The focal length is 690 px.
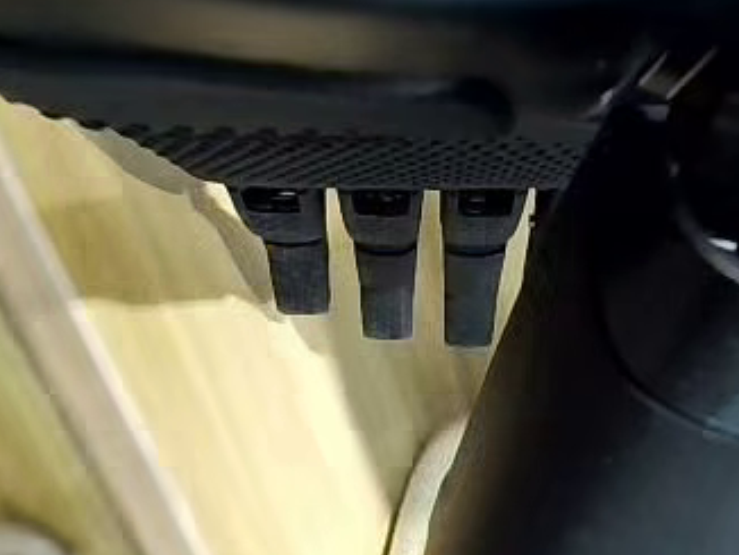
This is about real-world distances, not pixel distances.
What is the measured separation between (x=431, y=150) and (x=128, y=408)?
0.240ft

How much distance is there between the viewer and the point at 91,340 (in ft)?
0.372

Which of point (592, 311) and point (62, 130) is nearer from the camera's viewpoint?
point (592, 311)

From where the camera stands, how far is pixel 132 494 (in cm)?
12.2

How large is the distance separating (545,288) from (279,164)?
3.9 cm

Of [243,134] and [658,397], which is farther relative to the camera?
[243,134]

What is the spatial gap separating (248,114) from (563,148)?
0.031 m

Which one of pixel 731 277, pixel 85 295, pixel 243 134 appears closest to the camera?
pixel 731 277

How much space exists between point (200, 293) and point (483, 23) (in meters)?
0.108

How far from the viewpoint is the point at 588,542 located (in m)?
0.058

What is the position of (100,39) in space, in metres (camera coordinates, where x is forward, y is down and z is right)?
(0.055, -0.018, -0.020)

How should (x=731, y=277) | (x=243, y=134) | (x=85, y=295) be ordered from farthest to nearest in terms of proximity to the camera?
(x=85, y=295)
(x=243, y=134)
(x=731, y=277)

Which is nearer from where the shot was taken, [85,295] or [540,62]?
[540,62]

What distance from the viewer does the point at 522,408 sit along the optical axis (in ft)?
0.199

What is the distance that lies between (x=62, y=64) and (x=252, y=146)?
0.080 ft

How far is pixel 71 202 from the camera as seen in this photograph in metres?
0.116

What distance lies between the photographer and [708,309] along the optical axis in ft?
0.152

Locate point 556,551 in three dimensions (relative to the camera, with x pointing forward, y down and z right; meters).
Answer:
(0.060, 0.025, 0.017)

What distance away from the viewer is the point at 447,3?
47 mm

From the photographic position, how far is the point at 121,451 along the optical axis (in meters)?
0.120

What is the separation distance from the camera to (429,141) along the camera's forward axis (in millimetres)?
68

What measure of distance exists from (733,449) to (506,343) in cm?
2.2

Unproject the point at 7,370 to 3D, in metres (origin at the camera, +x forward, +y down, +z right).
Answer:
(0.452, 0.059, -0.222)
